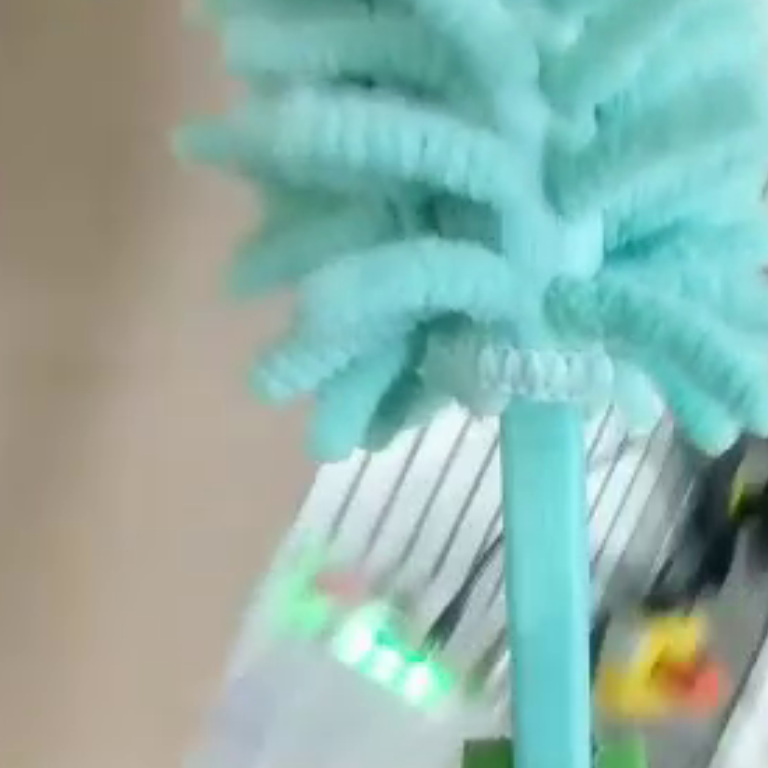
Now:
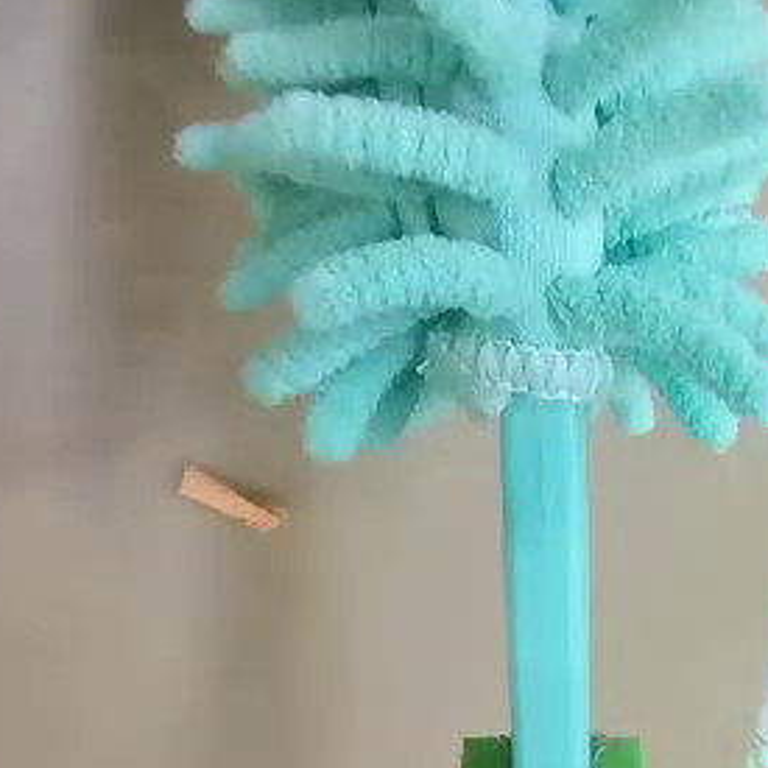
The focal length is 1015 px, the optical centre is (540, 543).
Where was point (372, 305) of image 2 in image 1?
moved
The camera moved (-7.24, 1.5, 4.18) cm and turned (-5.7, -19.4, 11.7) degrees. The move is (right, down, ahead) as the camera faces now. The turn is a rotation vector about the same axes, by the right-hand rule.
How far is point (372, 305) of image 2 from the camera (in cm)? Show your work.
In image 1: it moved, so can't triangulate
Depth: about 10.1 cm
